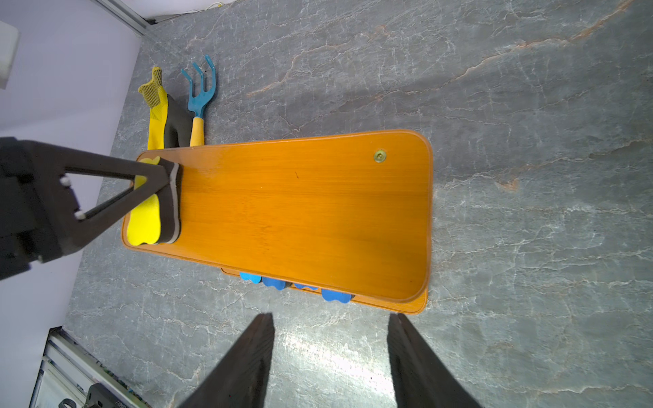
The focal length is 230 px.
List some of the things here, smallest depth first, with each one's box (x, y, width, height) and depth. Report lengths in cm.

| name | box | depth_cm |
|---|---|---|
| orange wooden rack | [122, 130, 311, 183] | 14.8 |
| blue plastic object | [181, 55, 36, 64] | 43.9 |
| blue garden fork | [181, 55, 36, 92] | 43.9 |

